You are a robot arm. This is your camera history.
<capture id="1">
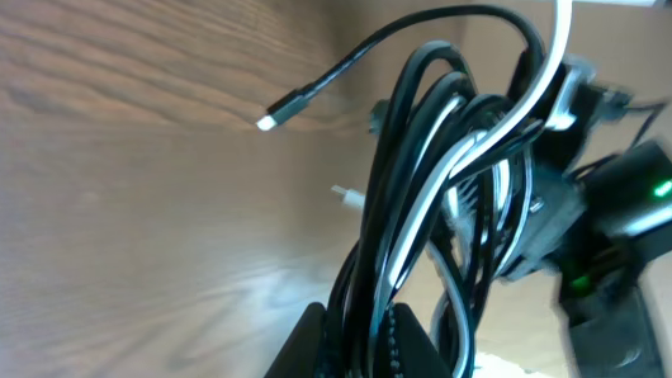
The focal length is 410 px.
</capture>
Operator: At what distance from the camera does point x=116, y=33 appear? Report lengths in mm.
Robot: 272 mm.
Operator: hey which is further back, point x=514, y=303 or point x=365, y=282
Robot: Point x=514, y=303.
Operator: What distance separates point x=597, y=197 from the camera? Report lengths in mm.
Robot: 275 mm.
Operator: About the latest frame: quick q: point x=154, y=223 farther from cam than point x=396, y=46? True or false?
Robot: False.
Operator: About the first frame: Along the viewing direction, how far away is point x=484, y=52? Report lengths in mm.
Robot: 905 mm.
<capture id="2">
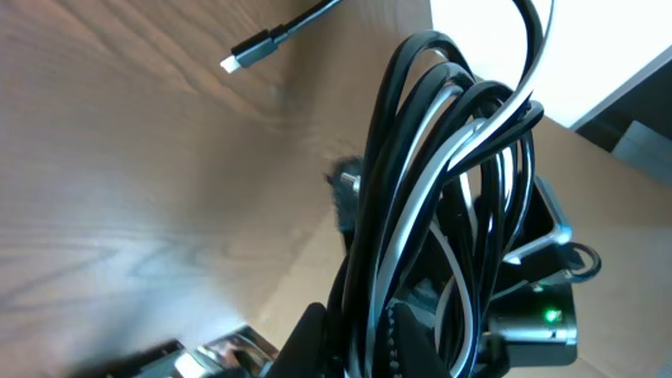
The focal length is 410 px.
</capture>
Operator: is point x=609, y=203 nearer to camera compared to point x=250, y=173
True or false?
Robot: False.
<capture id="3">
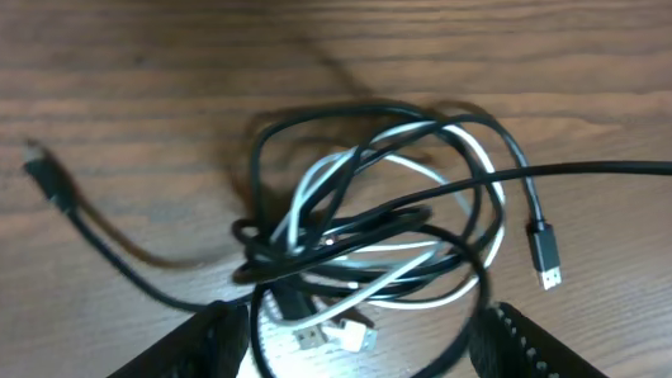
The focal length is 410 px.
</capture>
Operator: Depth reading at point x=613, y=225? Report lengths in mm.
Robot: 264 mm.
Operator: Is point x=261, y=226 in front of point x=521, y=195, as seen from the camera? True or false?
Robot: True.
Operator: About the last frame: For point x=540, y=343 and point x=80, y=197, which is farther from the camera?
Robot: Point x=80, y=197.
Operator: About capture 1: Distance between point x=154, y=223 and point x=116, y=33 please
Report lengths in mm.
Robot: 144 mm.
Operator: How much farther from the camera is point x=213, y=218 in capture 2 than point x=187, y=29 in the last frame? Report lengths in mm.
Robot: 376 mm.
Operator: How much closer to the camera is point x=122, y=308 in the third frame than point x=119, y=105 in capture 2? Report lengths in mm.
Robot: 134 mm.
